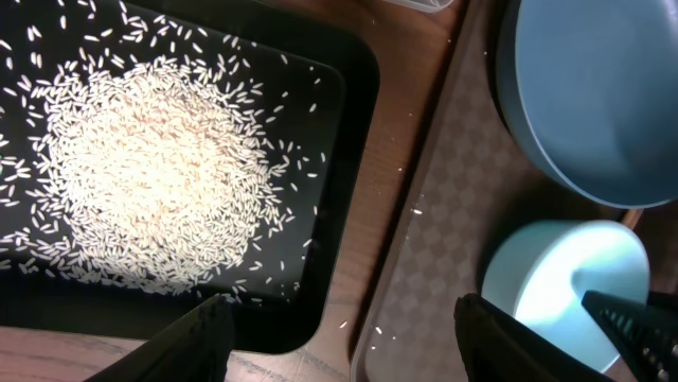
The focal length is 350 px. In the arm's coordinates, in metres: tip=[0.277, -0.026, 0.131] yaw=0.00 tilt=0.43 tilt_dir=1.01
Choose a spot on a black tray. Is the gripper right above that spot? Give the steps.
Black tray: at (48, 304)
Spot straight below the gripper: (291, 223)
Gap right in the picture ≈ -0.139 m
Gap up in the picture ≈ -0.041 m
Picture right, in the arm's axes = (cos(yaw), sin(yaw)) = (cos(0.00), sin(0.00)) = (1.000, 0.000)
Picture up, in the arm's axes = (-sin(yaw), cos(yaw)) = (0.000, 1.000)
Move = gap right × picture right + gap up × picture up = -0.139 × (1.000, 0.000) + (-0.041) × (0.000, 1.000) = (-0.139, -0.041) m
Target = tip + move = (0.277, -0.026) + (-0.139, -0.041) = (0.138, -0.067) m
Distance to move = √((-0.139)² + (-0.041)²) = 0.145 m
Lined up (within 0.02 m)? 0.145 ≥ 0.02, so no
